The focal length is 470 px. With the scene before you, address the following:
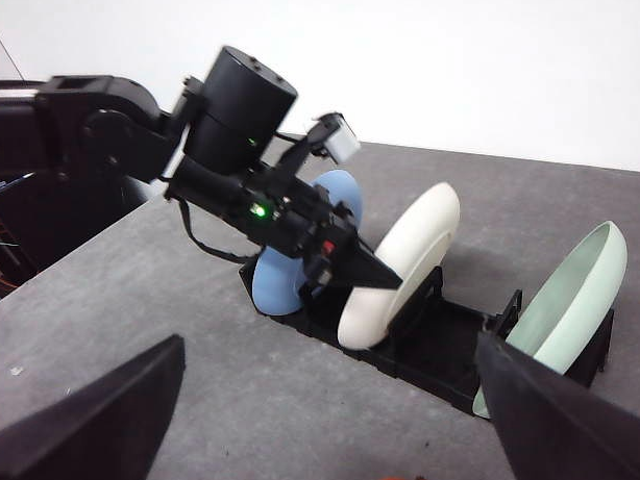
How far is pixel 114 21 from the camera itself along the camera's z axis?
4.084ft

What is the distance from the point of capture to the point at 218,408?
539 millimetres

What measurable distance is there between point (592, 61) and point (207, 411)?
0.68 m

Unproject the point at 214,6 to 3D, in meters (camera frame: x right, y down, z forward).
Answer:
(-0.223, -0.494, 1.003)

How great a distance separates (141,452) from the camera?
0.10 meters

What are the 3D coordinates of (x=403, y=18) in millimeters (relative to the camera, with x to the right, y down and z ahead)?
(138, -365, 772)

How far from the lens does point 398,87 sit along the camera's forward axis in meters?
0.86

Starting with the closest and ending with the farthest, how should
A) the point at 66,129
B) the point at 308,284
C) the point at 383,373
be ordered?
the point at 66,129
the point at 383,373
the point at 308,284

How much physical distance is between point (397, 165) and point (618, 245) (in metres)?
0.56

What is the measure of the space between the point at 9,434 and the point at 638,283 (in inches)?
24.19

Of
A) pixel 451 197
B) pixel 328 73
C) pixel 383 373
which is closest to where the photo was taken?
pixel 451 197

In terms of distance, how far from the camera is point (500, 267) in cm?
60.8

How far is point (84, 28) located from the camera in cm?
135.1

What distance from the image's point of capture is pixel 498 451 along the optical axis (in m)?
0.43

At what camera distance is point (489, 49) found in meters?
0.72

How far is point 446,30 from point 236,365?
595 millimetres

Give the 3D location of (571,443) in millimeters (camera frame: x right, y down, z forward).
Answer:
(44, 36, 82)

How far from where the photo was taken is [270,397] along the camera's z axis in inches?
21.02

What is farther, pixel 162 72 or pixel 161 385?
pixel 162 72

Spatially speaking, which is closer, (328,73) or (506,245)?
(506,245)

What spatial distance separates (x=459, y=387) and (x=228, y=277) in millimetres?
395

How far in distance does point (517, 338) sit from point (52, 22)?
1580mm

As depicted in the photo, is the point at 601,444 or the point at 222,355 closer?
the point at 601,444
